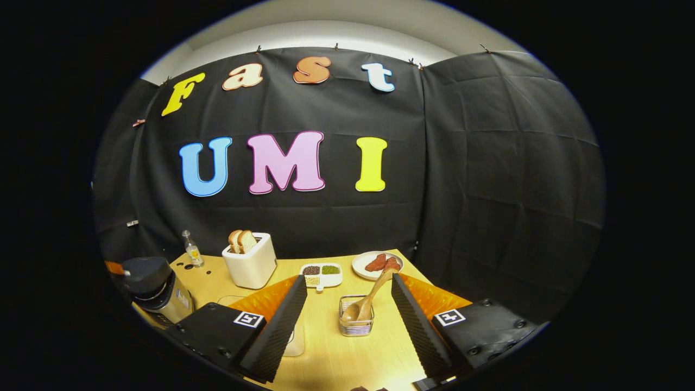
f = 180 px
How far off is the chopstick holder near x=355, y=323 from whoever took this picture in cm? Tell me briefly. The chopstick holder near x=355, y=323 sits about 28.1 centimeters away.
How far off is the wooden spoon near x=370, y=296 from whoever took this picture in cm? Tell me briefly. The wooden spoon near x=370, y=296 sits about 33.1 centimeters away.
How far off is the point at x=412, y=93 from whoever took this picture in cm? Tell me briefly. The point at x=412, y=93 sits about 91.6 centimeters away.
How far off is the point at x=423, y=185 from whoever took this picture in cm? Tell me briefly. The point at x=423, y=185 sits about 100.5 centimeters away.
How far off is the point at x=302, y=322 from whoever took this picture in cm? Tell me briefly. The point at x=302, y=322 sits about 34.3 centimeters away.
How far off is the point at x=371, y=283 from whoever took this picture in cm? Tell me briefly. The point at x=371, y=283 sits about 53.2 centimeters away.
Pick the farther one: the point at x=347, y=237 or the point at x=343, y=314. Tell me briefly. The point at x=347, y=237, I'd say.
